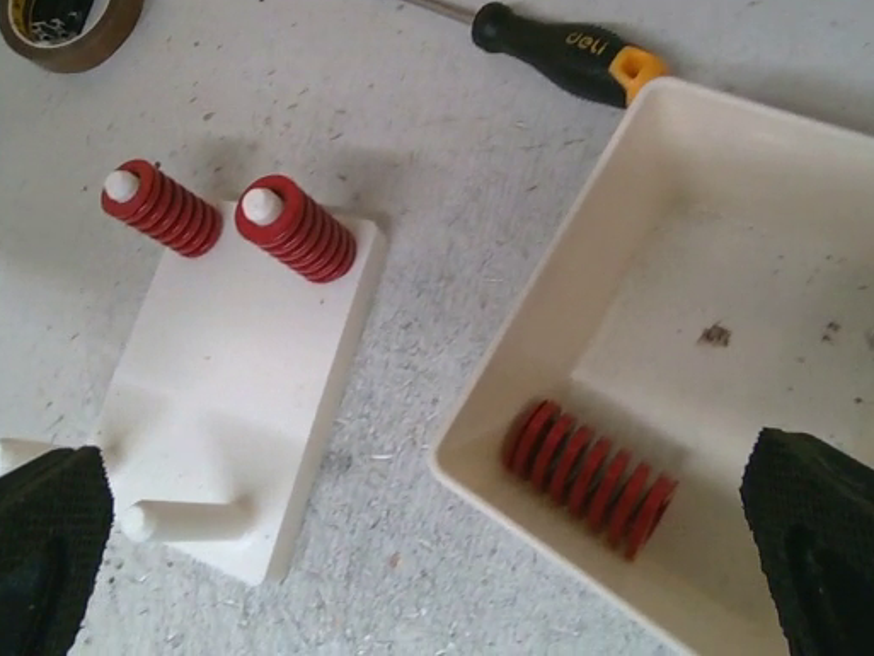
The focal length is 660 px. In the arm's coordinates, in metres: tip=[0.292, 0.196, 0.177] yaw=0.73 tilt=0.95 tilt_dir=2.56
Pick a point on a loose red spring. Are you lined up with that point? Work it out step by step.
Loose red spring: pixel (590, 474)
Spot straight below the gripper: (569, 514)
Error right in the image ≈ 0.007 m
Error up in the image ≈ 0.012 m
Image right, in the arm's axes = (cos(yaw), sin(yaw)) = (cos(0.73), sin(0.73)) = (0.745, 0.667)
Image up, in the arm's axes = (-sin(yaw), cos(yaw)) = (-0.667, 0.745)
Move = error right * image right + error up * image up = 0.007 * (0.745, 0.667) + 0.012 * (-0.667, 0.745) = (-0.003, 0.014) m
New position = tip + move = (0.292, 0.196) + (-0.003, 0.014) = (0.289, 0.210) m
Length of the move = sqrt((-0.003)^2 + 0.014^2) = 0.014 m
Lined up (within 0.02 m)? 0.014 < 0.02, so yes
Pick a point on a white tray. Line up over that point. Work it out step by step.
White tray: pixel (755, 264)
Spot straight below the gripper: (569, 514)
Error right in the image ≈ 0.073 m
Error up in the image ≈ 0.086 m
Image right, in the arm's axes = (cos(yaw), sin(yaw)) = (cos(0.73), sin(0.73)) = (0.745, 0.667)
Image up, in the arm's axes = (-sin(yaw), cos(yaw)) = (-0.667, 0.745)
Move = error right * image right + error up * image up = 0.073 * (0.745, 0.667) + 0.086 * (-0.667, 0.745) = (-0.003, 0.113) m
New position = tip + move = (0.292, 0.196) + (-0.003, 0.113) = (0.289, 0.309) m
Length of the move = sqrt((-0.003)^2 + 0.113^2) = 0.113 m
Lined up to begin with (within 0.02 m)? 0.113 >= 0.02, so no
